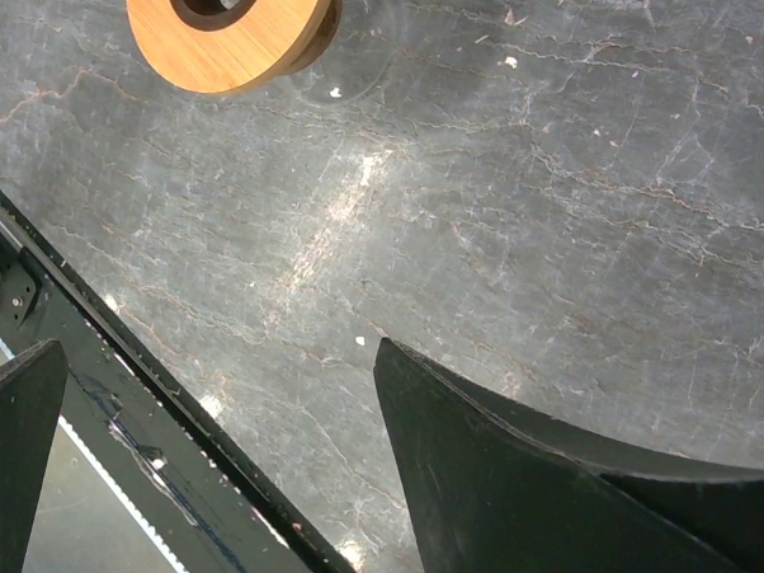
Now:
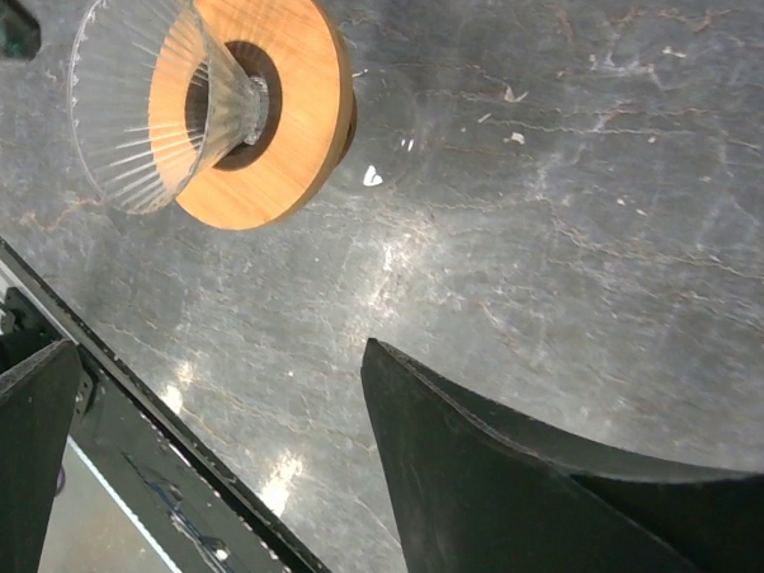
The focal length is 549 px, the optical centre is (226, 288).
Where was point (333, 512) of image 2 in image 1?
[278, 422]
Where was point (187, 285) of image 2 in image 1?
[151, 189]
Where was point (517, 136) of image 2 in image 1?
[510, 60]
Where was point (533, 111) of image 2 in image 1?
[530, 36]
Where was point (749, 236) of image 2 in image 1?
[703, 173]
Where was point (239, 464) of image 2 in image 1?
[186, 374]
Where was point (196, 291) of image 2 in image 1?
[160, 196]
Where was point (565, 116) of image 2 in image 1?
[559, 44]
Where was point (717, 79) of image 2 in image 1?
[703, 20]
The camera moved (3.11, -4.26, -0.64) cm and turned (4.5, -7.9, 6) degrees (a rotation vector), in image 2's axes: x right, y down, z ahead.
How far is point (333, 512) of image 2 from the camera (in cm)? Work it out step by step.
Match in image 1: (278, 422)
Lens distortion: small
Corrected for the turn = (278, 422) rotated by (-4.5, 7.9, -6) degrees = (375, 462)
Parallax in y = 462 − 512 = -50 px
Pixels from centre = 462 − 288 = 174 px
Depth = (focal length × move down − pixels from centre × move ahead) ÷ parallax = (549 × (-4.26) − 174 × (-0.64)) ÷ (-50) = (-2338.74 − (-111.36)) ÷ (-50) = -2227.38 ÷ (-50) = 44.5 cm
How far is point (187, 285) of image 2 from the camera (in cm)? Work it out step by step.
Match in image 1: (151, 189)
Lens distortion: small
Corrected for the turn = (151, 189) rotated by (-4.5, 7.9, -6) degrees = (220, 238)
Parallax in y = 238 − 285 = -47 px
Pixels from centre = 238 − 288 = -50 px
Depth = (focal length × move down − pixels from centre × move ahead) ÷ parallax = (549 × (-4.26) − (-50) × (-0.64)) ÷ (-47) = (-2338.74 − 32) ÷ (-47) = -2370.74 ÷ (-47) = 50.4 cm
